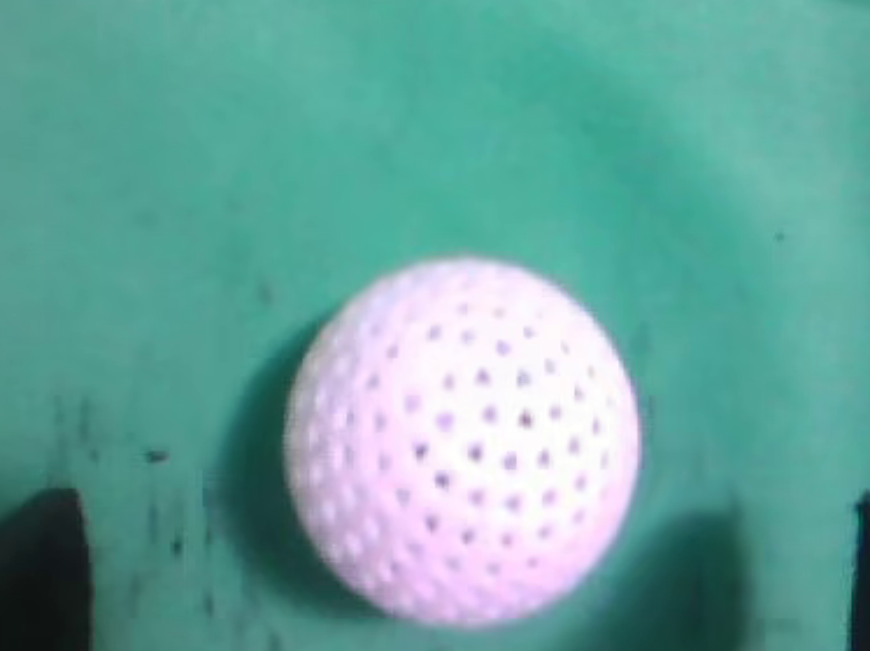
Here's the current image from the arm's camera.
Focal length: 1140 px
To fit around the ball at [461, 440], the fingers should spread 1.6 in.
